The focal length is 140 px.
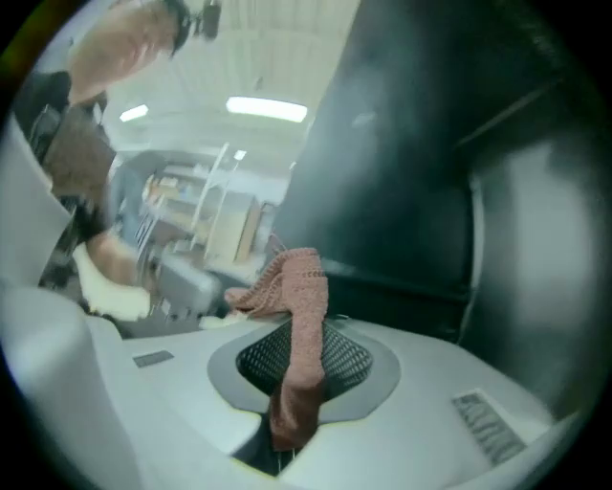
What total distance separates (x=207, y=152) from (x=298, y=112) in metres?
1.543

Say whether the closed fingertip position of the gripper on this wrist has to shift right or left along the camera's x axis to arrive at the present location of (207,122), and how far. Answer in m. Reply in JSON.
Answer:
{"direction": "left", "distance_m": 2.004}

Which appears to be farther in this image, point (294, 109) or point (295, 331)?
point (294, 109)

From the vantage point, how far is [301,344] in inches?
3.33

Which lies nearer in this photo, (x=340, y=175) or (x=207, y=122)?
(x=340, y=175)

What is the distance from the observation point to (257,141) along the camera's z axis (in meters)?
2.516

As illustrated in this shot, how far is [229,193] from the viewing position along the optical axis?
3.140 meters

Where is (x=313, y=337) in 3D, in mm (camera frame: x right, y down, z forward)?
(4, 63, 86)

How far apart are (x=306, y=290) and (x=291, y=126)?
116.33 inches

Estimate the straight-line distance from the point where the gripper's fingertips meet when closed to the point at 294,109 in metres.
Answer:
2.244

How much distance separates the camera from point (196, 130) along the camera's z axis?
220.0cm

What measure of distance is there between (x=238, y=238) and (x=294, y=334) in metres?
3.353

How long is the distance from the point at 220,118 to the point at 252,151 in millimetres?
965

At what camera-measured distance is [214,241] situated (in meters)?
2.981

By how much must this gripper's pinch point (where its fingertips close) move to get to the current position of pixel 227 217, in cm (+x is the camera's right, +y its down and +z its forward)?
(-184.4, -62.2, 296.1)

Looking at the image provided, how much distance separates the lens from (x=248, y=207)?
124.43 inches

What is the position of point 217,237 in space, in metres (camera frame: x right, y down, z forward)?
(-2.050, -0.102, 2.996)

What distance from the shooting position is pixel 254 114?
76.30 inches

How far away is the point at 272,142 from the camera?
254.1cm

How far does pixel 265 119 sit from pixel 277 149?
71.0cm

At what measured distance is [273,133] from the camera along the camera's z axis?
2.373 m

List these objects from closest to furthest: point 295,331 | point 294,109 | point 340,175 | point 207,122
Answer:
point 295,331 → point 340,175 → point 294,109 → point 207,122

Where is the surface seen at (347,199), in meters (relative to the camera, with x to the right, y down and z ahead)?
(0.042, -0.045, 0.144)

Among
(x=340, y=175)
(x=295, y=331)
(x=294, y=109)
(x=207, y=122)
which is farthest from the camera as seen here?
(x=207, y=122)

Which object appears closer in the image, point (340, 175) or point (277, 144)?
point (340, 175)
